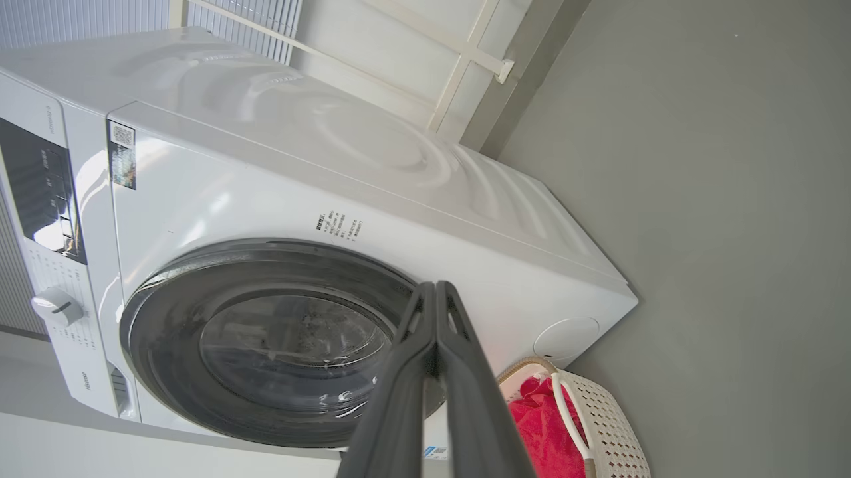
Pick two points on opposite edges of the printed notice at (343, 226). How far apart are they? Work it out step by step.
Physical size ≈ 4.8 cm
Edge pixels: (318, 217), (360, 232)
Size in pixels = √((360 − 318)² + (232 − 217)²) = 45 px
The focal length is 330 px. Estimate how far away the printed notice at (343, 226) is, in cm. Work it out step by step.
Depth = focal length × physical size / size in pixels = 330 × 4.8 / 45 = 35.2 cm
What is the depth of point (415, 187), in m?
0.441
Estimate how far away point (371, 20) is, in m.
1.024
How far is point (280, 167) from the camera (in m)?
0.337
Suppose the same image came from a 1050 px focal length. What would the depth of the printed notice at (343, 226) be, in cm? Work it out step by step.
Depth = focal length × physical size / size in pixels = 1050 × 4.8 / 45 = 112.0 cm
